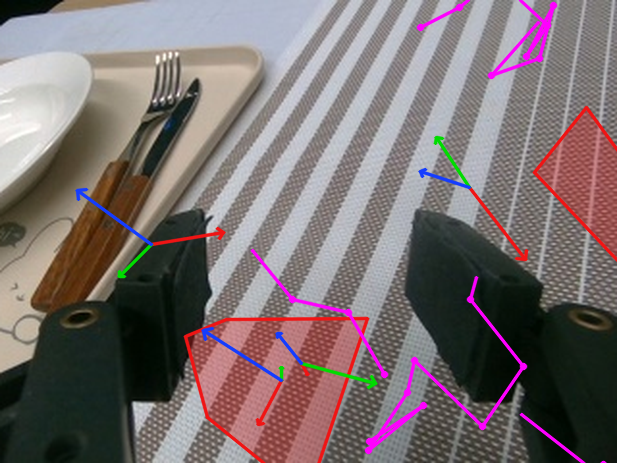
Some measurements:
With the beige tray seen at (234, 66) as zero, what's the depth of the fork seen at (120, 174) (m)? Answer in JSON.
{"answer_m": -0.058}
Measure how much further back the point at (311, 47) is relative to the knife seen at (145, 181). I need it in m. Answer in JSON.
{"answer_m": 0.064}
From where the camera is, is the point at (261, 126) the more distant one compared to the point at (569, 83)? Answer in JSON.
{"answer": true}
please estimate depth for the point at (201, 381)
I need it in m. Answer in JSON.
{"answer_m": 0.158}
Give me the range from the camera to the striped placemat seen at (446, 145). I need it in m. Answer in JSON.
{"answer_m": 0.204}
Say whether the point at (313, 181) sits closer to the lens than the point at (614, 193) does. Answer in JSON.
{"answer": false}
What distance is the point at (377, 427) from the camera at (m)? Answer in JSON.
{"answer_m": 0.136}
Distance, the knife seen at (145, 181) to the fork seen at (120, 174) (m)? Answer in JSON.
{"answer_m": 0.021}
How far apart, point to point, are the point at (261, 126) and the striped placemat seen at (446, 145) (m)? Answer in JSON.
{"answer_m": 0.106}
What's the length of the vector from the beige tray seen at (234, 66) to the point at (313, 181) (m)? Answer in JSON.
{"answer_m": 0.138}
